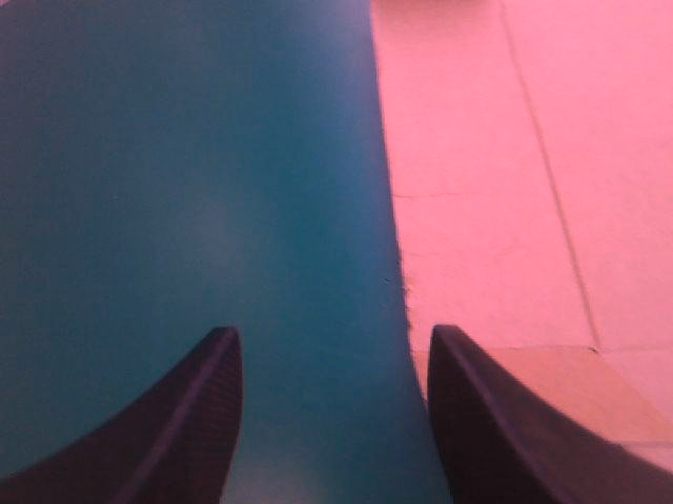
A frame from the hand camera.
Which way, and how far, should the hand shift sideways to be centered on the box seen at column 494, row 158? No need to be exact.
0.10 m to the right
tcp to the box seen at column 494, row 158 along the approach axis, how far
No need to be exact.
0.22 m
